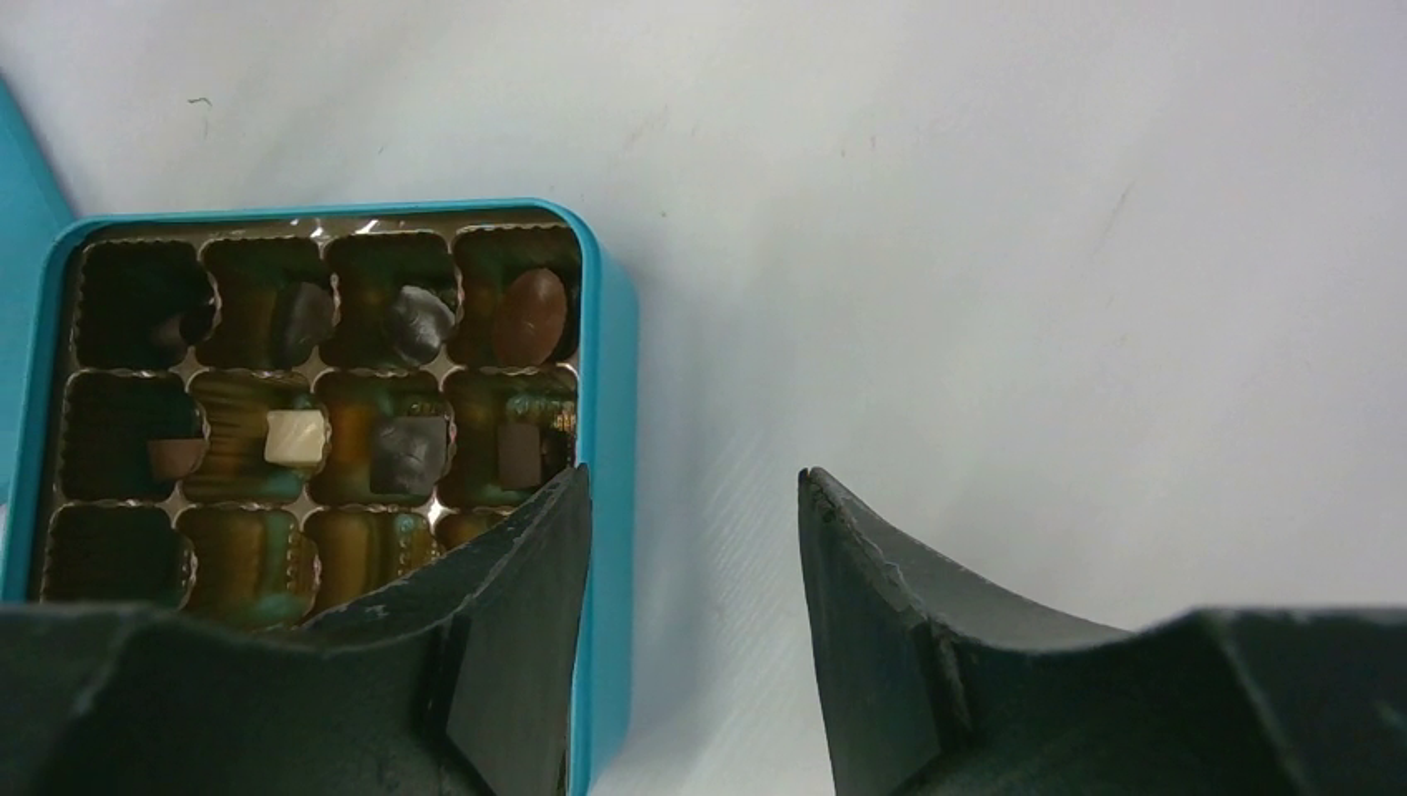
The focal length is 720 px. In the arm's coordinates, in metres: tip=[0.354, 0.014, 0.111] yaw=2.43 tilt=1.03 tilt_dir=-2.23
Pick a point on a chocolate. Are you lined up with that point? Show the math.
Chocolate: at (530, 315)
Where the gripper would land, going straight down: (723, 488)
Gap right in the image: about -0.062 m
Gap up in the image: about 0.057 m
Image right, in the arm's axes = (cos(yaw), sin(yaw)) = (cos(2.43), sin(2.43)) = (-0.757, 0.653)
Image up, in the arm's axes = (-sin(yaw), cos(yaw)) = (-0.653, -0.757)
Move = gap right * image right + gap up * image up = -0.062 * (-0.757, 0.653) + 0.057 * (-0.653, -0.757) = (0.010, -0.084) m
Goal = tip + move = (0.354, 0.014) + (0.010, -0.084) = (0.364, -0.070) m
Length of the move = sqrt(0.010^2 + (-0.084)^2) = 0.085 m
Lined up (within 0.02 m)? 0.085 >= 0.02, so no
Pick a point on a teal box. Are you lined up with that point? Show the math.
Teal box: at (603, 713)
Where the gripper would land, going straight down: (723, 488)
Gap right in the image: about -0.035 m
Gap up in the image: about -0.067 m
Image right, in the arm's axes = (cos(yaw), sin(yaw)) = (cos(2.43), sin(2.43)) = (-0.757, 0.653)
Image up, in the arm's axes = (-sin(yaw), cos(yaw)) = (-0.653, -0.757)
Move = gap right * image right + gap up * image up = -0.035 * (-0.757, 0.653) + (-0.067) * (-0.653, -0.757) = (0.070, 0.028) m
Goal = tip + move = (0.354, 0.014) + (0.070, 0.028) = (0.424, 0.042) m
Length of the move = sqrt(0.070^2 + 0.028^2) = 0.075 m
Lined up (within 0.02 m)? 0.075 >= 0.02, so no
